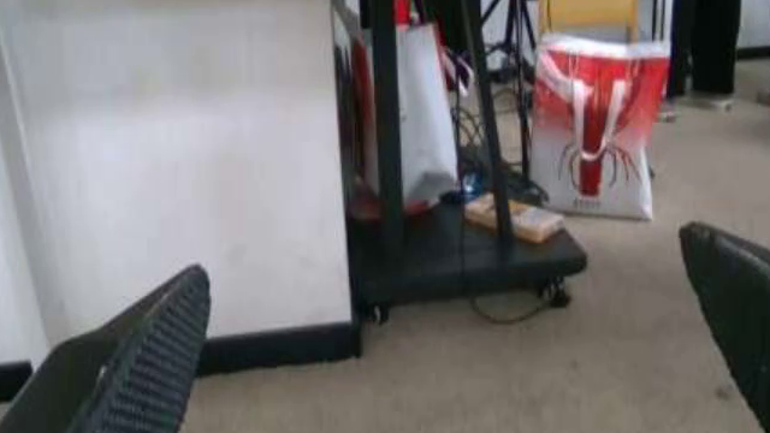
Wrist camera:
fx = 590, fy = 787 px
<question>What's the range from the camera to the bag seen at (x=598, y=90)?
(A) 0.2 m
(B) 0.7 m
(C) 0.4 m
(D) 1.3 m</question>
<answer>D</answer>
